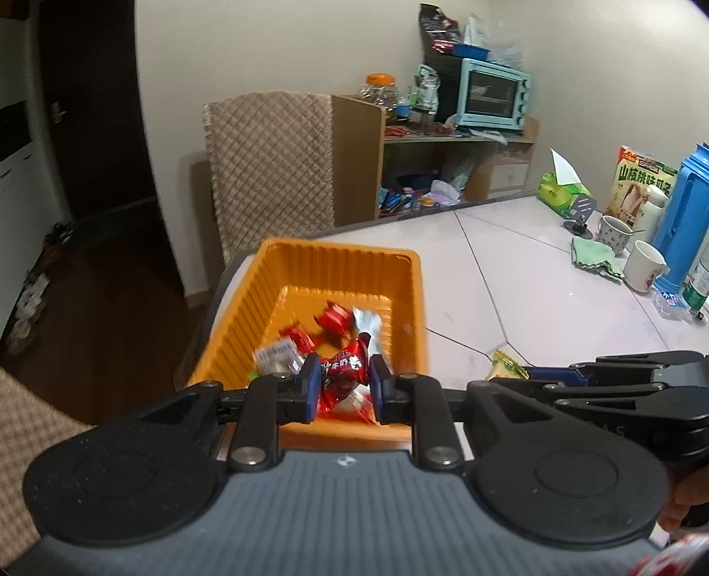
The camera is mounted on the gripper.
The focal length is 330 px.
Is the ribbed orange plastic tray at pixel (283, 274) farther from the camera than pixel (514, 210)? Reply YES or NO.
NO

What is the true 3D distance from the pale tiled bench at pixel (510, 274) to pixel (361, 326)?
0.309 metres

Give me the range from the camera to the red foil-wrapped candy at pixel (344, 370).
0.144 metres

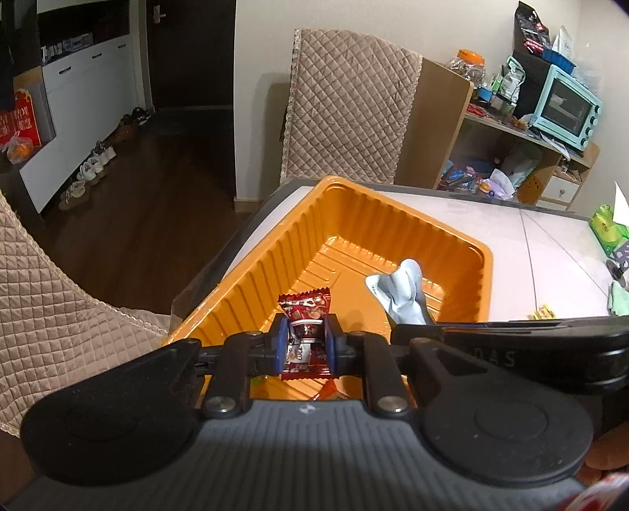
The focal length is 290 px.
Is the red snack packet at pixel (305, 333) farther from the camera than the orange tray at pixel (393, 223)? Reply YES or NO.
NO

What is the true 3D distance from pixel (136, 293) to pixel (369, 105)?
1.184 metres

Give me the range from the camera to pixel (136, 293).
1.099 metres

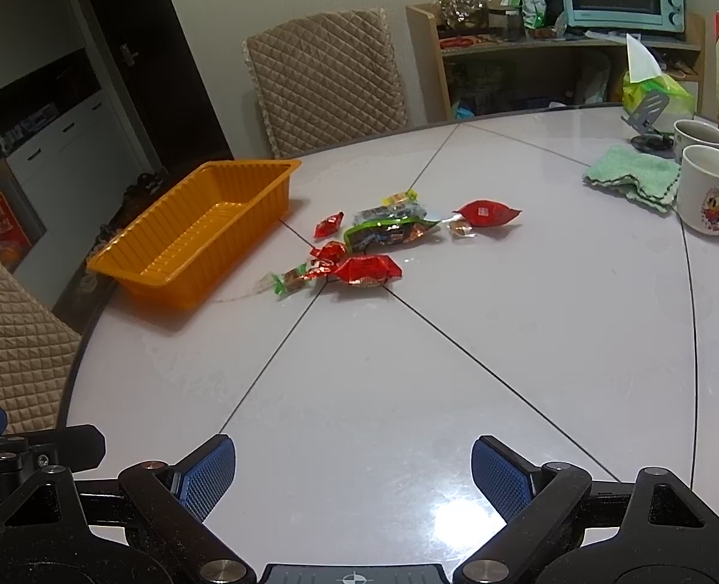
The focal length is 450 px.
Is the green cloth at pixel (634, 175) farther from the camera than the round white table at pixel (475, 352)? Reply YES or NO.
YES

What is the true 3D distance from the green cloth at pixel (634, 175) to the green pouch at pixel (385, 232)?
0.321 metres

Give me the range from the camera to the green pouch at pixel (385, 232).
0.495 metres

